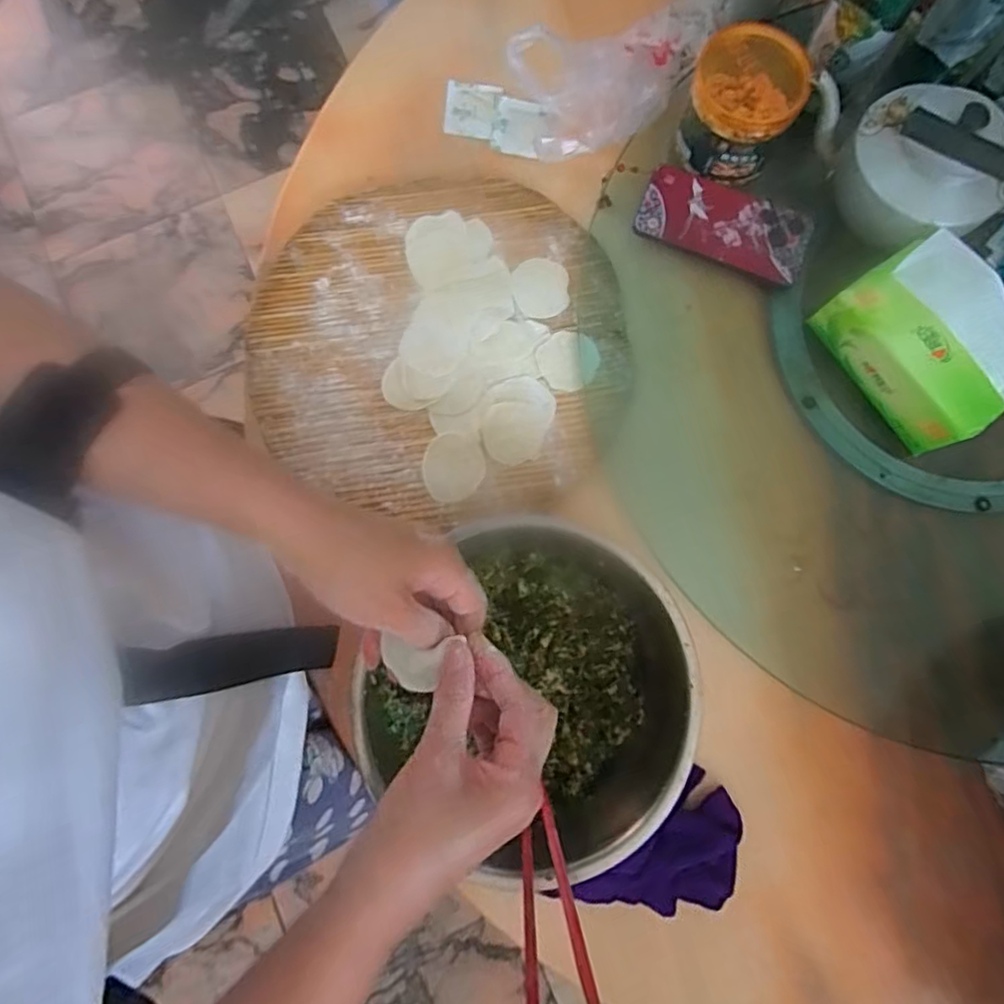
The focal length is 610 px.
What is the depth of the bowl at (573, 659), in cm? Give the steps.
Opposite edges: (361, 668), (675, 805)
Actual span: about 27.1 cm
Span in the image = sqrt((675 - 361)^2 + (805 - 668)^2) = 343 px
Depth = focal length * actual span / span in the image = 610 * 27.1 / 343 = 48.2 cm
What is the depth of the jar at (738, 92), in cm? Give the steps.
Opposite edges: (783, 31), (691, 169)
Actual span: about 15.4 cm
Span in the image = sqrt((783 - 691)^2 + (169 - 31)^2) = 166 px
Depth = focal length * actual span / span in the image = 610 * 15.4 / 166 = 56.6 cm
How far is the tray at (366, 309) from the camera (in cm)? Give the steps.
Opposite edges: (245, 352), (630, 352)
Actual span: about 36.8 cm
Span in the image = 630 - 245 = 385 px
Depth = focal length * actual span / span in the image = 610 * 36.8 / 385 = 58.3 cm
